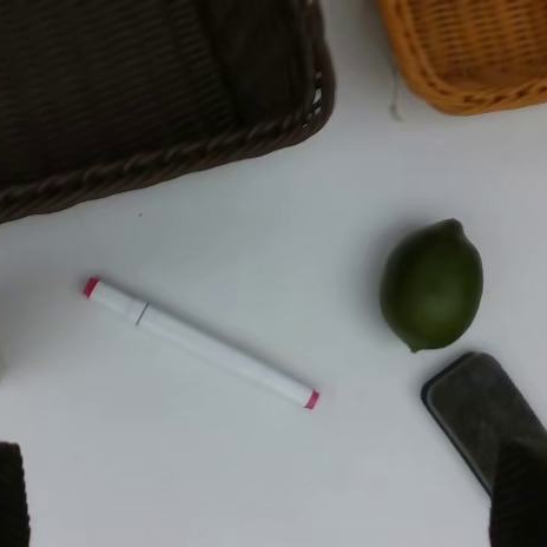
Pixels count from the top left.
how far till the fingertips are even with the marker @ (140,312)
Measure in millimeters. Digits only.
290
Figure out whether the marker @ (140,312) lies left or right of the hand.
left
